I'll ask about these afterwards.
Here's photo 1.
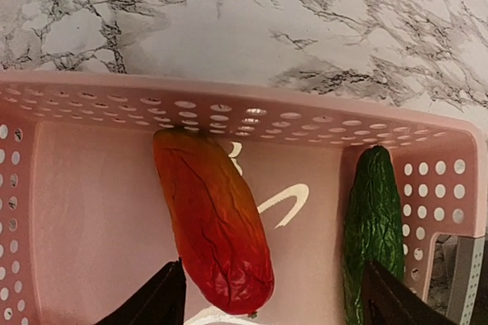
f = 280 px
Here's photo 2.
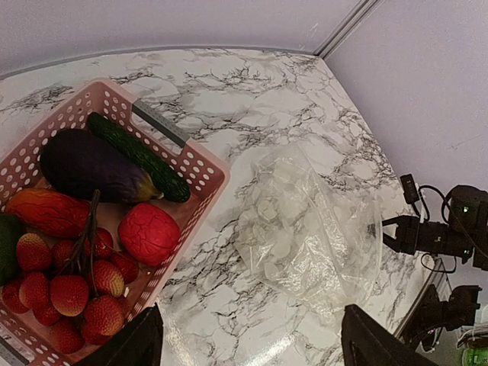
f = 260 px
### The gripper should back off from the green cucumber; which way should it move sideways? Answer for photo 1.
left

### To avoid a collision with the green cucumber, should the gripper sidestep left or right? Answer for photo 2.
right

